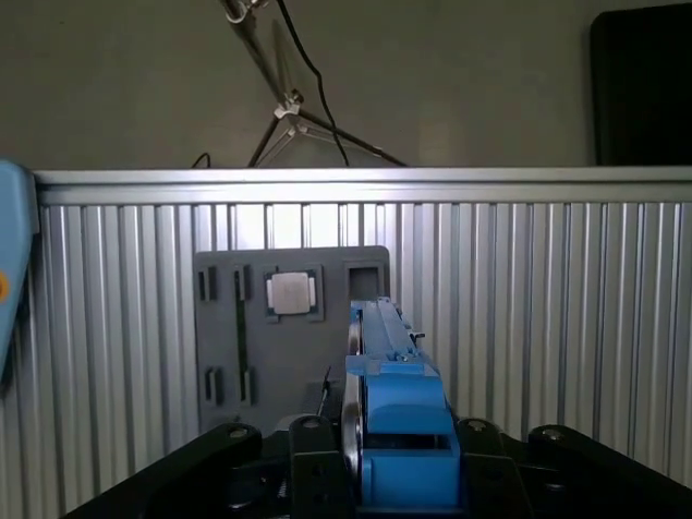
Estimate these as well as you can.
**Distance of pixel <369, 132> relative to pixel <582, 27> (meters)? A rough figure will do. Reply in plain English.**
As the crow flies, pixel <582, 27> to pixel <369, 132> is 0.68m.

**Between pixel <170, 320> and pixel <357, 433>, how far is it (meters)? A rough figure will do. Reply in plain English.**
The real-world distance between pixel <357, 433> and pixel <170, 320> is approximately 0.41m.

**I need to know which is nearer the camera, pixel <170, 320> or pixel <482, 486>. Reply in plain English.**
Between pixel <170, 320> and pixel <482, 486>, the one more in the foreground is pixel <482, 486>.

